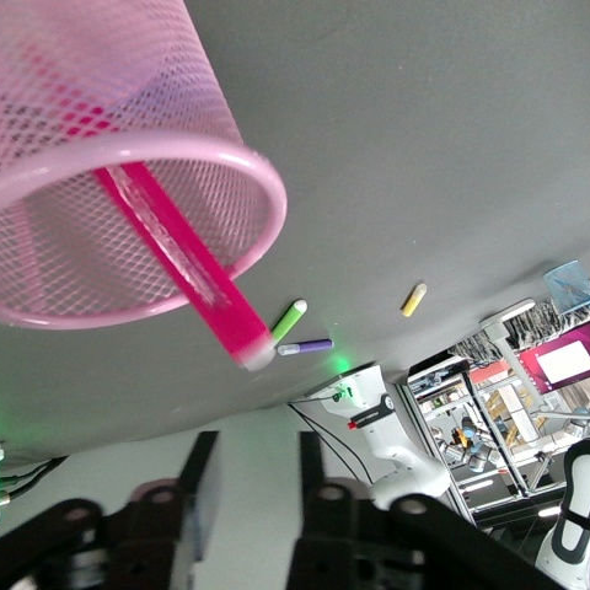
Nearer to the end effector: the marker @ 183,263 or the cup @ 43,111?

The marker is the nearer one.

